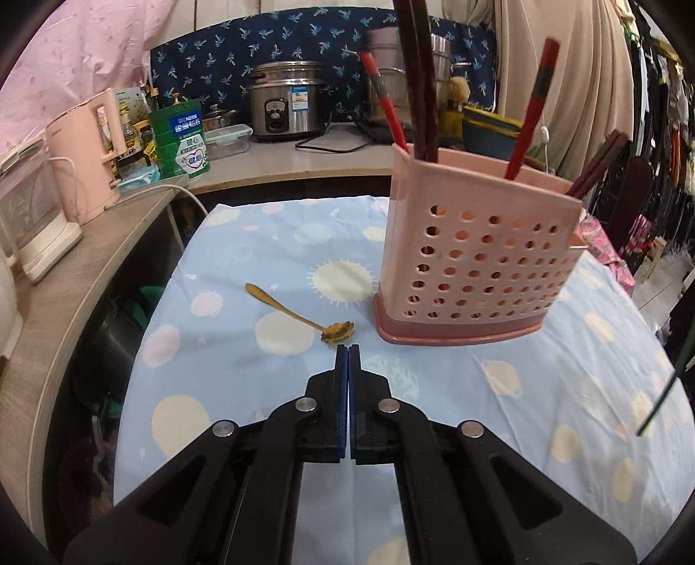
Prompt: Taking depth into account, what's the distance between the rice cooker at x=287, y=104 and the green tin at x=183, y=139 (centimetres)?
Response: 32.9 cm

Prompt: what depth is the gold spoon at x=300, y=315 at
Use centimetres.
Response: 23.2 cm

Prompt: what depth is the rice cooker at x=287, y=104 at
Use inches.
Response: 24.5 in

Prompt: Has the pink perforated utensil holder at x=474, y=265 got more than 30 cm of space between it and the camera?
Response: No

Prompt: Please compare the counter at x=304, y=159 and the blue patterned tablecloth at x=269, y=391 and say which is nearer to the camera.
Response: The blue patterned tablecloth

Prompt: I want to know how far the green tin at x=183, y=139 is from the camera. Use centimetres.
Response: 43.1 cm

